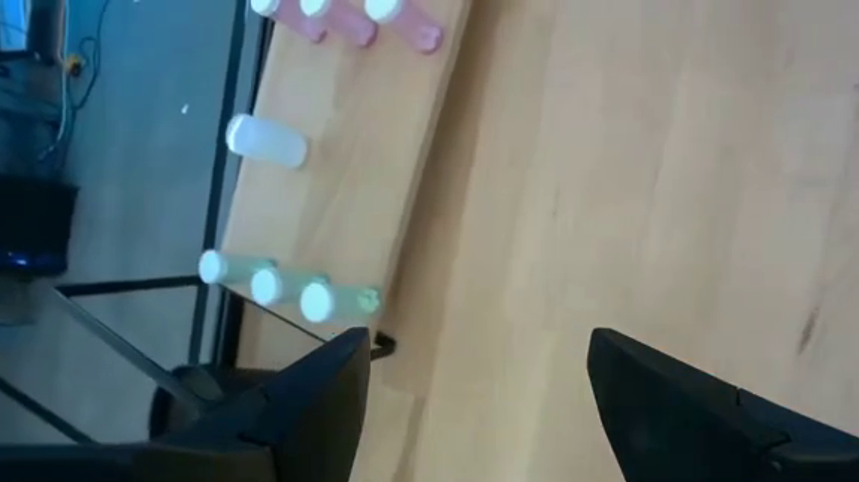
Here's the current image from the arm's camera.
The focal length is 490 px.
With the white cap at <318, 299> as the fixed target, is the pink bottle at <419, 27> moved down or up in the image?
Down
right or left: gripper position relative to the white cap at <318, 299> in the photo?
Right
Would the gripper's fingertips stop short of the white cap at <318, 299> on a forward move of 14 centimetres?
Yep
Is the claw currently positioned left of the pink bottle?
Nope
